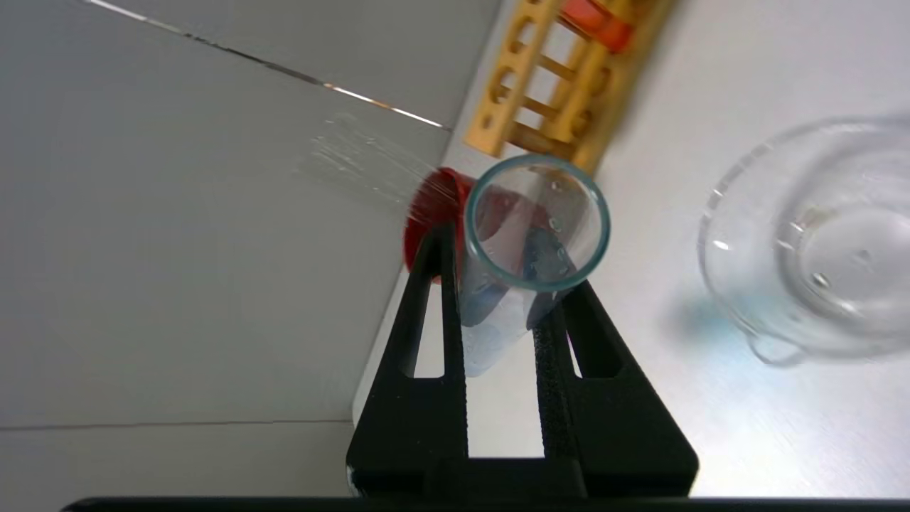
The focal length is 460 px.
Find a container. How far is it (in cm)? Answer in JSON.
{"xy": [817, 242], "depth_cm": 19.9}
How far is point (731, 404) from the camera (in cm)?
21.8
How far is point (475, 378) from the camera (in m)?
0.397
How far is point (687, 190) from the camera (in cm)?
25.8
